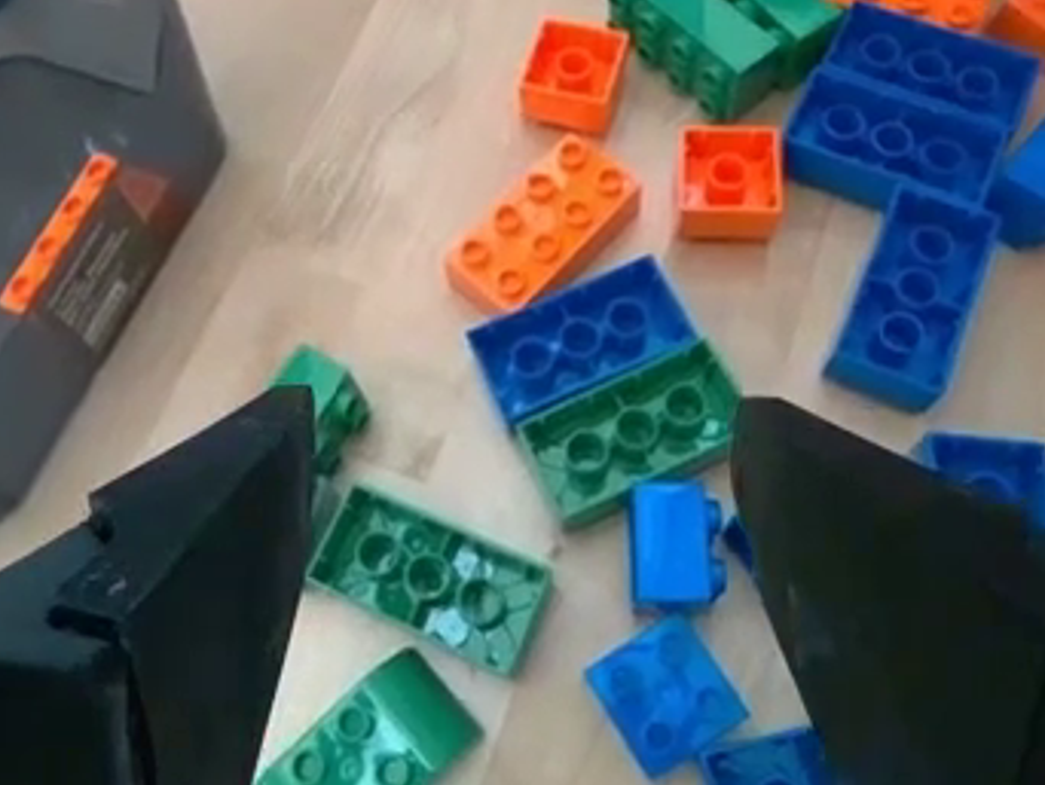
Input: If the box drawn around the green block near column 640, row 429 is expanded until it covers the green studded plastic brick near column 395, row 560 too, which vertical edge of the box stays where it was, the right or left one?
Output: right
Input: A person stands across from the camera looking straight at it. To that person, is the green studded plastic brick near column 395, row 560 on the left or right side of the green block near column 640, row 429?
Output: right
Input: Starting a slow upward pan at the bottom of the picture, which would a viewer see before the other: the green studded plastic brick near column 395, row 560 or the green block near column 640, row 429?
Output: the green studded plastic brick
